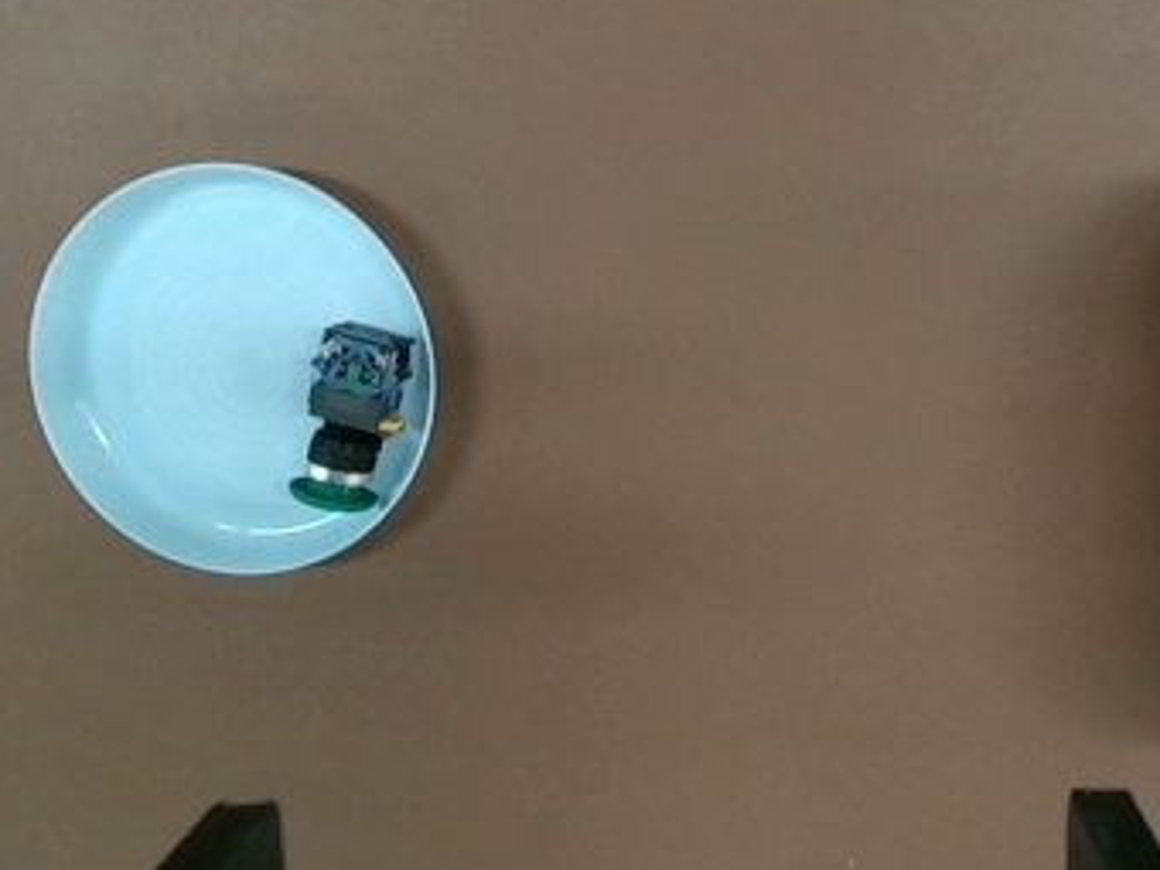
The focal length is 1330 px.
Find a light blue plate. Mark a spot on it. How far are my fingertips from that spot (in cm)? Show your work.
Where the fingertips would meet: pixel (685, 818), depth ≈ 16.4 cm
Light blue plate: pixel (192, 288), depth ≈ 59.4 cm
Forward = object depth − fingertip depth = 59.4 − 16.4 = 43.0 cm
Right of the fingertips ≈ -24.9 cm
Down from the fingertips ≈ -7.6 cm
Straight-line distance = √(forward² + right² + down²) = √(43.0² + (-24.9)² + (-7.6)²) = 50.3 cm
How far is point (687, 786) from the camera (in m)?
0.617
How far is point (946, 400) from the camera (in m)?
0.581
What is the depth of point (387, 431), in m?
0.571
